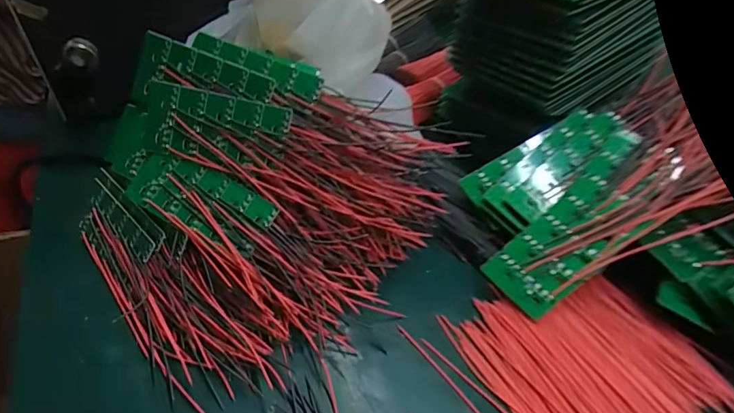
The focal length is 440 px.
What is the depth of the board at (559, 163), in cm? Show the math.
Edge pixels: (482, 211), (619, 117)
True span ≈ 12.3 cm
Span in pixels = √((619 − 482)² + (211 − 117)²) = 166 px
Distance from the camera = focal length × true span / span in pixels = 440 × 12.3 / 166 = 32.6 cm
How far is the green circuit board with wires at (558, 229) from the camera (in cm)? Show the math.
Edge pixels: (626, 136), (487, 277)
True span ≈ 13.1 cm
Span in pixels = √((626 − 487)² + (277 − 136)²) = 198 px
Distance from the camera = focal length × true span / span in pixels = 440 × 13.1 / 198 = 29.1 cm
